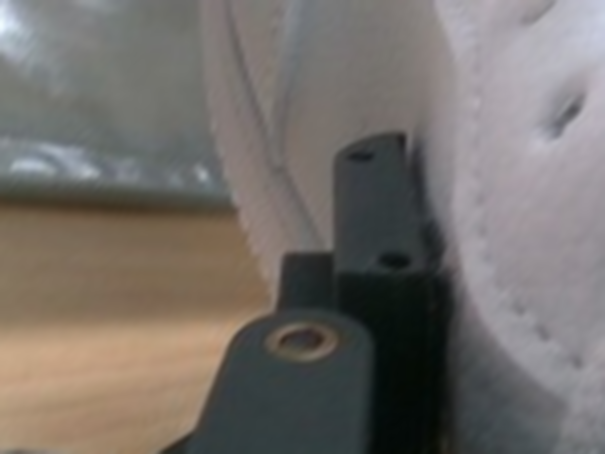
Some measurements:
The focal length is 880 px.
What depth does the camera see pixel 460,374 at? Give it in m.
roughly 0.082 meters
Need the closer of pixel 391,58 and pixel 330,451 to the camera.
pixel 330,451
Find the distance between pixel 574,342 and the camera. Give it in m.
roughly 0.072 meters
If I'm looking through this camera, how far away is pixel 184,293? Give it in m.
roughly 0.346 meters
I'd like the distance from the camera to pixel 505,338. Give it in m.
roughly 0.076 meters
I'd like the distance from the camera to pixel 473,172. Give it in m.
roughly 0.086 meters
